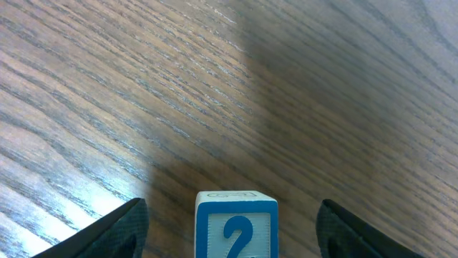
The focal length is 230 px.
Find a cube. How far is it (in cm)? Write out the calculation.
Location: (236, 232)
Edge pixels: (195, 224), (278, 224)
Size in pixels = 278 - 195 = 83 px
True size ≈ 2.9 cm
Depth = focal length * true size / size in pixels = 230 * 2.9 / 83 = 8.0 cm
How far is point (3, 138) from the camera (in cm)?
10.3
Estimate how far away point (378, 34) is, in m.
0.140
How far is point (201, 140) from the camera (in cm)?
11.5
